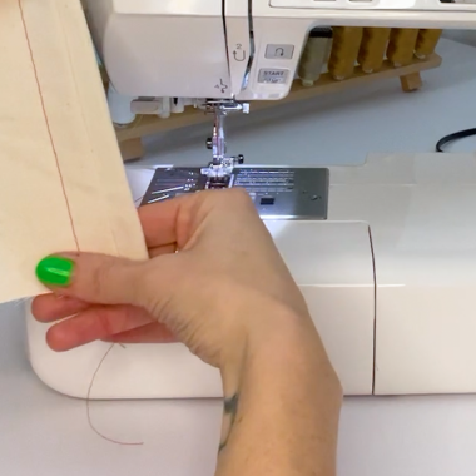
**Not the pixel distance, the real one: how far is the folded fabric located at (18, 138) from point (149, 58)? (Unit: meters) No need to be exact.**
Roughly 0.09 meters.

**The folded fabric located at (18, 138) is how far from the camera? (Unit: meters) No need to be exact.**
Roughly 0.63 meters.

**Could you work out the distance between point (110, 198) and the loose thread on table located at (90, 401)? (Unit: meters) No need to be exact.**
Roughly 0.14 meters.

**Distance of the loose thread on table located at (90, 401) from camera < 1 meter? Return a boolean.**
True

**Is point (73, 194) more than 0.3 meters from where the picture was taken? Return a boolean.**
True

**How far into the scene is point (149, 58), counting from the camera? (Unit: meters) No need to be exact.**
Roughly 0.68 meters.

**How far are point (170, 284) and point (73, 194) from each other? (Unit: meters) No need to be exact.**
Roughly 0.08 meters.

